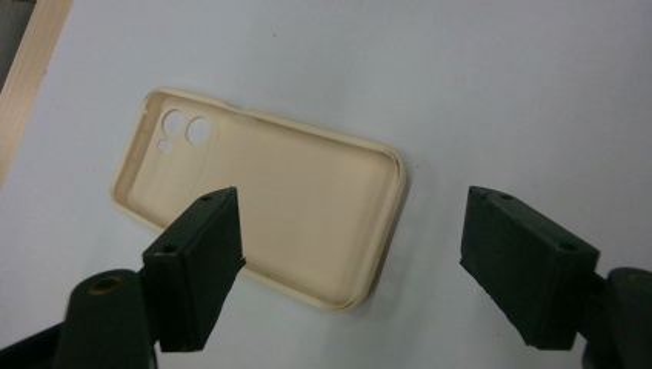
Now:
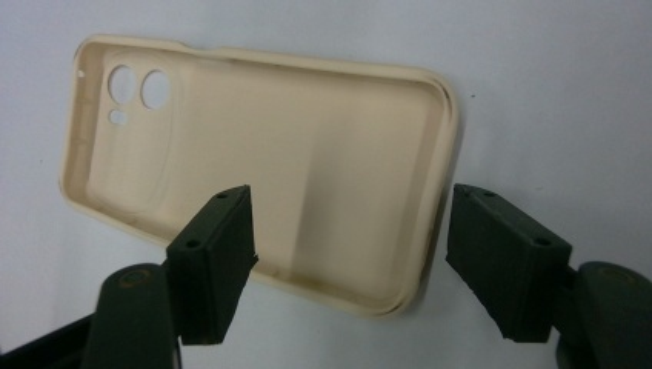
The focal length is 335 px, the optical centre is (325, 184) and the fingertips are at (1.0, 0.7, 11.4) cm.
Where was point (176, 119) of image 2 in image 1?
[209, 153]
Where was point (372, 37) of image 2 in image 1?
[355, 118]
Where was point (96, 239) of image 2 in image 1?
[128, 236]
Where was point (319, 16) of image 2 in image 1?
[322, 98]
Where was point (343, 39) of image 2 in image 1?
[336, 116]
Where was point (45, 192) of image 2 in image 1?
[94, 194]
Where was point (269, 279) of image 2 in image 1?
[263, 277]
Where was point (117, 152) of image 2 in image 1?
[159, 172]
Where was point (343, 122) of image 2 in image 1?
[327, 172]
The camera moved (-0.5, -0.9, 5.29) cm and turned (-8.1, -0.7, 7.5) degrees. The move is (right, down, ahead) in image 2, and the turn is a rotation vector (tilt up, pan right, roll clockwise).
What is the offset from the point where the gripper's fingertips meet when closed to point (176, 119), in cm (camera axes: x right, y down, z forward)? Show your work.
Same point in image 1: (209, 153)
Lens distortion: small
With the camera's turn undone = (209, 153) rotated by (8.1, 0.7, -7.5) degrees = (205, 120)
Disparity in x = 205 - 176 = 29 px
Pixels from centre = 205 - 325 = -120 px
Depth = (focal length * move right - pixels from centre * move ahead) / disparity = (335 * (-0.5) - (-120) * 5.29) / 29 = (-167.5 - (-634.8)) / 29 = 467.3 / 29 = 16.1 cm
Right of the camera = (x - centre x) * depth / focal length = (176 - 325) * 16.1 / 335 = -7.2 cm
Down from the camera = (y - centre y) * depth / focal length = (119 - 184) * 16.1 / 335 = -3.1 cm
Offset = (right, down, depth) - fingertips = (-7.2, -3.1, 16.1) - (1.0, 0.7, 11.4) = (-8.2, -3.8, 4.7) cm
If I closed now, would that point be between the fingertips? no
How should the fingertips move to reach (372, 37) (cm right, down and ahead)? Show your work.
Same point in image 1: (355, 118)
Lens distortion: small
With the camera's turn undone = (355, 118) rotated by (8.1, 0.7, -7.5) degrees = (348, 63)
Disparity in y = 63 - 37 = 26 px
Pixels from centre = 63 - 184 = -121 px
Depth = (focal length * move down - pixels from centre * move ahead) / disparity = (335 * (-0.9) - (-121) * 5.29) / 26 = (-301.5 - (-640.09)) / 26 = 338.59 / 26 = 13.0 cm
Right of the camera = (x - centre x) * depth / focal length = (372 - 325) * 13.0 / 335 = 1.8 cm
Down from the camera = (y - centre y) * depth / focal length = (37 - 184) * 13.0 / 335 = -5.7 cm
Offset = (right, down, depth) - fingertips = (1.8, -5.7, 13.0) - (1.0, 0.7, 11.4) = (0.8, -6.4, 1.6) cm
If I closed now, would that point be between the fingertips? no
